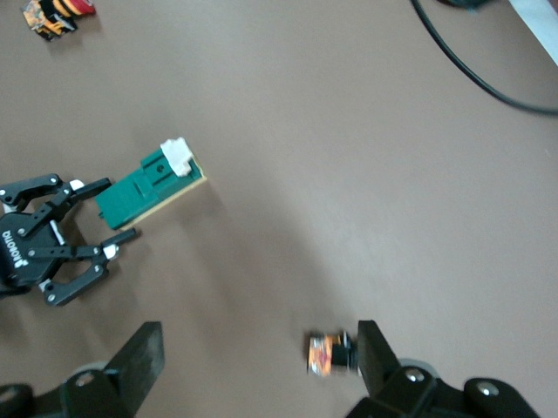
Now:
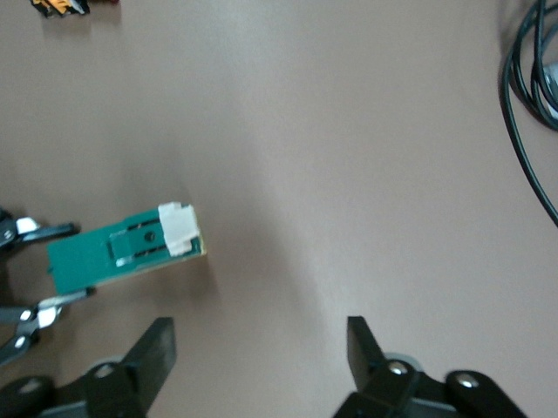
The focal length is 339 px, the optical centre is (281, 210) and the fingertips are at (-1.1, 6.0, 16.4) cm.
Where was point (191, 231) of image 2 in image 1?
[186, 154]
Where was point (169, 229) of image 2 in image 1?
[171, 157]
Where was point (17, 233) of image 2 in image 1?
[72, 190]
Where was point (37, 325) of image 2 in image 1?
[105, 257]
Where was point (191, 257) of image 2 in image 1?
[196, 182]
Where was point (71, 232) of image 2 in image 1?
[108, 184]
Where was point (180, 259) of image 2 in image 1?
[188, 184]
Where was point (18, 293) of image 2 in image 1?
[88, 240]
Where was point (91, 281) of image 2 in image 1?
[130, 214]
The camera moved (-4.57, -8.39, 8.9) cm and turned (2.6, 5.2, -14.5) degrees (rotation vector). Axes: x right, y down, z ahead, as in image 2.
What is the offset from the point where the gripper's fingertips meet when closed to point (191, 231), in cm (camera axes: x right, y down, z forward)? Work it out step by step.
In image 1: (186, 154)
Lens distortion: small
Without the rotation = (186, 154) rotated by (-2.6, -5.2, 14.5) degrees = (169, 142)
Shift in y = 142 - 231 = -89 px
Pixels from centre = 142 - 210 = -68 px
Depth = (focal length * move down - pixels from centre * move ahead) / shift = (339 * (-8.39) - (-68) * 8.9) / (-89) = (-2844.21 - (-605.2)) / (-89) = -2239.01 / (-89) = 25.2 cm
Right of the camera = (x - centre x) * depth / focal length = (191 - 281) * 25.2 / 339 = -6.7 cm
Down from the camera = (y - centre y) * depth / focal length = (231 - 210) * 25.2 / 339 = 1.6 cm
Offset = (right, down, depth) - fingertips = (-6.7, 1.6, 25.2) - (-1.1, 6.0, 16.4) = (-5.6, -4.4, 8.8) cm
Would closing now pinch that exact spot? no
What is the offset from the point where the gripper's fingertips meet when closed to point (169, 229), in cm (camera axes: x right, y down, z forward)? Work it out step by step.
In image 1: (171, 157)
Lens distortion: small
Without the rotation = (171, 157) rotated by (-2.6, -5.2, 14.5) degrees = (153, 141)
Shift in y = 141 - 229 = -88 px
Pixels from centre = 141 - 210 = -69 px
Depth = (focal length * move down - pixels from centre * move ahead) / shift = (339 * (-8.39) - (-69) * 8.9) / (-88) = (-2844.21 - (-614.1)) / (-88) = -2230.11 / (-88) = 25.3 cm
Right of the camera = (x - centre x) * depth / focal length = (169 - 281) * 25.3 / 339 = -8.4 cm
Down from the camera = (y - centre y) * depth / focal length = (229 - 210) * 25.3 / 339 = 1.4 cm
Offset = (right, down, depth) - fingertips = (-8.4, 1.4, 25.3) - (-1.1, 6.0, 16.4) = (-7.3, -4.6, 8.9) cm
Would closing now pinch that exact spot? no
